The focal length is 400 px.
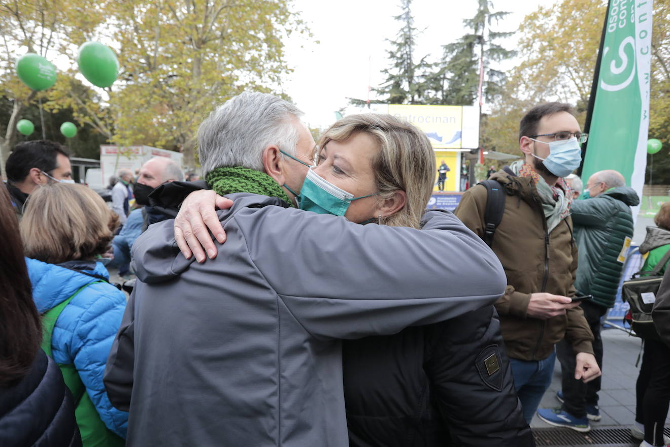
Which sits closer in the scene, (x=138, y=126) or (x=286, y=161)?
(x=286, y=161)

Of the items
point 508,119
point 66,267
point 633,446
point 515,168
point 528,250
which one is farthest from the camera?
point 508,119

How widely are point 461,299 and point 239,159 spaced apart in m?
0.86

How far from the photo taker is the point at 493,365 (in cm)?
113

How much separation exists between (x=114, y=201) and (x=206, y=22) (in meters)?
7.89

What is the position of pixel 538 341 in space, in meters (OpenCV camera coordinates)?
(1.13, 0.66, 2.24)

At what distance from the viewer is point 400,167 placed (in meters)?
1.27

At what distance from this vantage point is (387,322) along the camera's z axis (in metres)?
0.92

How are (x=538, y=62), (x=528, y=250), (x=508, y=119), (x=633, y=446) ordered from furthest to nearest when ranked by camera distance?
1. (x=508, y=119)
2. (x=538, y=62)
3. (x=633, y=446)
4. (x=528, y=250)

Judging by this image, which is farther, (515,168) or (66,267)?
(515,168)

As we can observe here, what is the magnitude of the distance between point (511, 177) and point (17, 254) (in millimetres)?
2293

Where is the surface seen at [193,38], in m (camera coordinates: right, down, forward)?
(-4.81, -6.28, 13.64)

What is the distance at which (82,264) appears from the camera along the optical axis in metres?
1.86

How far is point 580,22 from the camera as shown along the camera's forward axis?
15.9 meters

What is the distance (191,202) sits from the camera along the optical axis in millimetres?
1139

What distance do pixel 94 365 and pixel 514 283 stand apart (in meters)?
2.09

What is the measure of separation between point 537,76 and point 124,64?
19183 mm

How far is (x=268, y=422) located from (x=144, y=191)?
140 inches

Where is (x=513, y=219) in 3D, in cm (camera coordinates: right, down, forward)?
(100, -2, 226)

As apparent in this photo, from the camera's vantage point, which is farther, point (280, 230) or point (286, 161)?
point (286, 161)

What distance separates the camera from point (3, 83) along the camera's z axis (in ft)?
40.7

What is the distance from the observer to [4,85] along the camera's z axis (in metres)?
12.6

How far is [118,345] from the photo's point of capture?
4.37 feet
